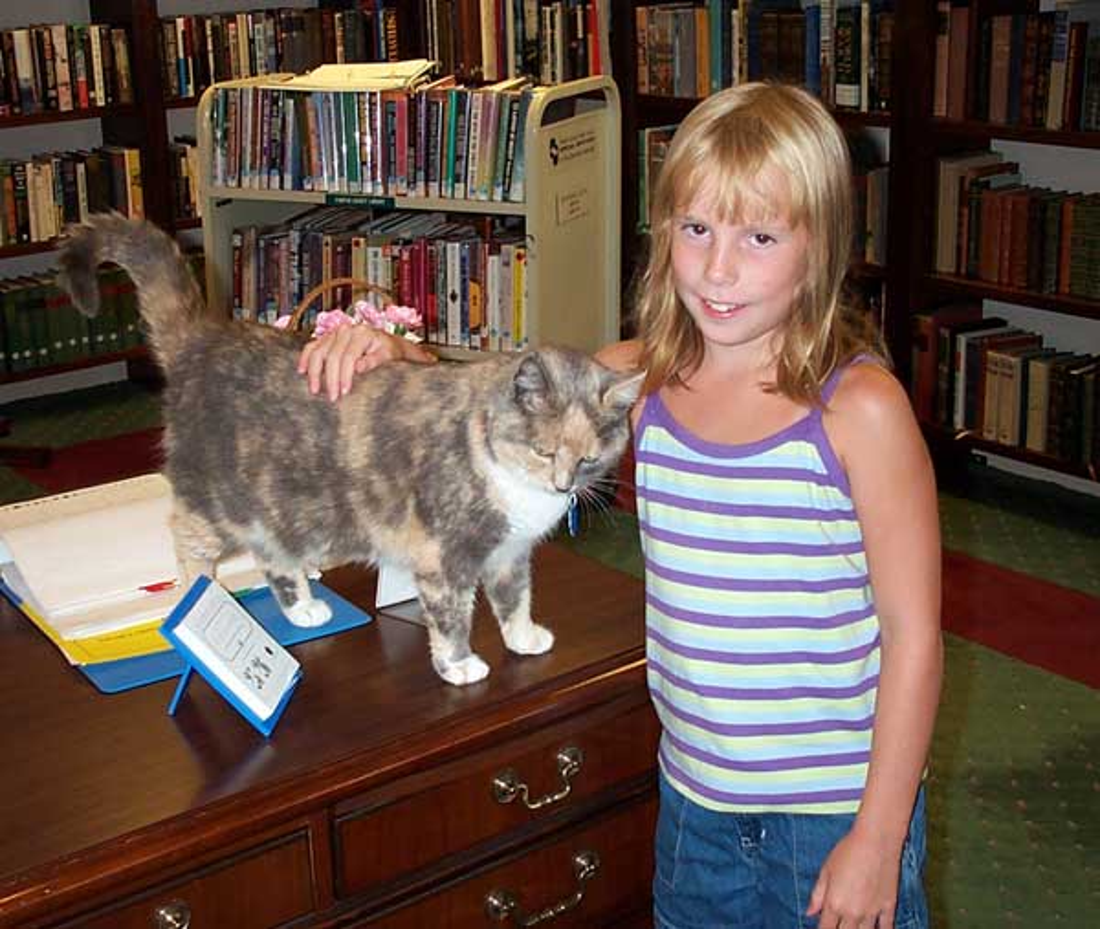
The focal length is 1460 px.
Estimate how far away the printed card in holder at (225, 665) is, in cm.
135.9
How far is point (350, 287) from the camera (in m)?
1.699
